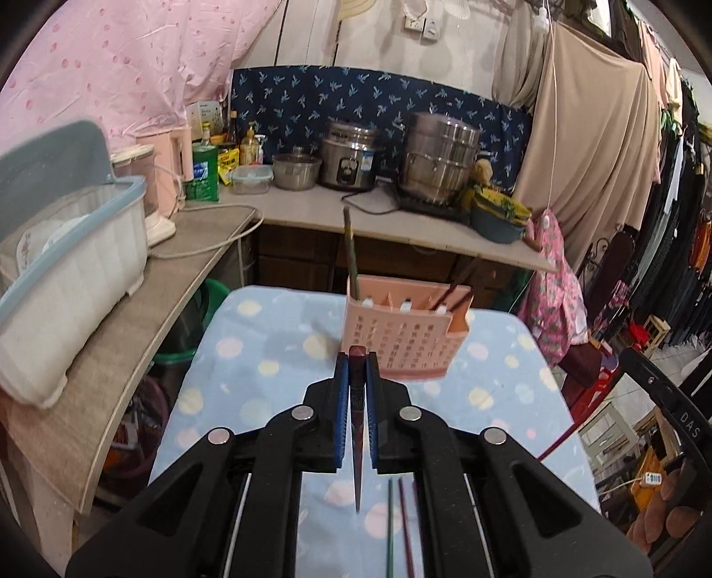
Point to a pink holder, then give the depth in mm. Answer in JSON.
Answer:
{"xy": [401, 343], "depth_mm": 375}

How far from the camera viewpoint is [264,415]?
335mm

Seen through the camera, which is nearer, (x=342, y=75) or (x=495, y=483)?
(x=495, y=483)

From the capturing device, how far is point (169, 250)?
0.495 meters

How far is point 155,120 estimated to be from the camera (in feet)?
1.872

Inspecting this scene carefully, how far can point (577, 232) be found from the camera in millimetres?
1113

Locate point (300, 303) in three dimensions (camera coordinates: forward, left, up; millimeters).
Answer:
(538, 112, -29)

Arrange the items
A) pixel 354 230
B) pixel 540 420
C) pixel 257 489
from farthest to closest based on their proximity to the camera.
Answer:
pixel 354 230 > pixel 540 420 > pixel 257 489

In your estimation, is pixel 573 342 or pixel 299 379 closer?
pixel 299 379

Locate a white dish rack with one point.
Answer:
(76, 285)

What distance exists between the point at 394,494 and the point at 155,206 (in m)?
0.760

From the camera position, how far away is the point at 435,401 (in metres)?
0.393

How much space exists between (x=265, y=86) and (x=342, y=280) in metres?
0.979

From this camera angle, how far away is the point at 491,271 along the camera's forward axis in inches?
38.36

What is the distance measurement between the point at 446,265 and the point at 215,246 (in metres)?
0.771

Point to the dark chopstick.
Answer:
(357, 445)

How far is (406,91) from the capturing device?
97.5 cm

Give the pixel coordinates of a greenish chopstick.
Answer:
(350, 254)

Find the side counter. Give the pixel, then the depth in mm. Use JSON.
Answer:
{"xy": [134, 329], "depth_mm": 318}

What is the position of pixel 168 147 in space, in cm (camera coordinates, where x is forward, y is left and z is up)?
(51.3, 48.6, 36.5)

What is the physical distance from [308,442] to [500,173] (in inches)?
53.94

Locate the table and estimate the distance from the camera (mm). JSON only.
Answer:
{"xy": [249, 356], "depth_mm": 411}

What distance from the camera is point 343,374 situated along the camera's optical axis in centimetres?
10.7
